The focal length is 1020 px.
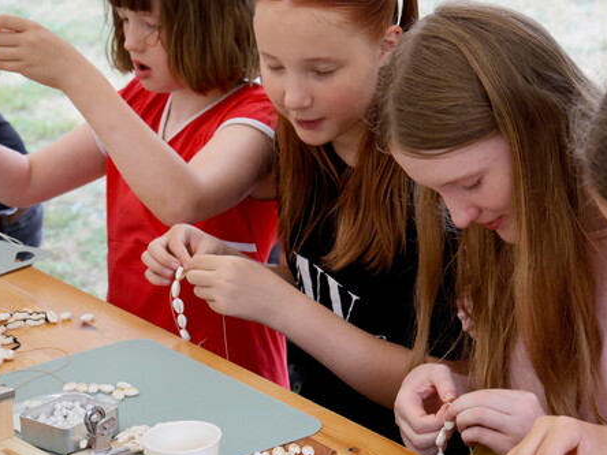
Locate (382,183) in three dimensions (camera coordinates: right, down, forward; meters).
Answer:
(0.13, -0.07, 1.64)

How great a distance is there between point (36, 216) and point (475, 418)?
192 centimetres

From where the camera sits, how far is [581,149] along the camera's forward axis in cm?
106

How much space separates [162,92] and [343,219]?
58 cm

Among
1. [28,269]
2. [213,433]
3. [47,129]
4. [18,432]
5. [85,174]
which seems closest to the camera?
[213,433]

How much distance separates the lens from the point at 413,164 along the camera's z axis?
128cm

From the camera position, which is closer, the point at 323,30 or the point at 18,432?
the point at 18,432

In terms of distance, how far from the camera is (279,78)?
5.26ft

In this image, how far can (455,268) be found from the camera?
4.96 ft

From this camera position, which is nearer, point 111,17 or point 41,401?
point 41,401

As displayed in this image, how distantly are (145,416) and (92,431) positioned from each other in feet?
0.94

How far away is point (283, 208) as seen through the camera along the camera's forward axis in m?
1.83

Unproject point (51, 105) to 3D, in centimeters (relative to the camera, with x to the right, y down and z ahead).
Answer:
(-118, -57, 485)

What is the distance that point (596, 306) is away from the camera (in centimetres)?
136

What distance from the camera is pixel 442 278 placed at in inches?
59.6

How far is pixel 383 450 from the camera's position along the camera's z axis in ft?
3.99

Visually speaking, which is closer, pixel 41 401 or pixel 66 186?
pixel 41 401

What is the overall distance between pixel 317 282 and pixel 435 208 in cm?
35

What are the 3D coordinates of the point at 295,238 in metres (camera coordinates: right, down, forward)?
(-0.01, 0.02, 1.82)

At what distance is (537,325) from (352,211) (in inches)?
17.8

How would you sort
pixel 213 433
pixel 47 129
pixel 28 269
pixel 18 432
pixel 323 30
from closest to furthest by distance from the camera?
1. pixel 213 433
2. pixel 18 432
3. pixel 323 30
4. pixel 28 269
5. pixel 47 129

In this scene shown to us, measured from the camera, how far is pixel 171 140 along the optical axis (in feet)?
6.88

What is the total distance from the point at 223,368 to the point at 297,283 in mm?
415
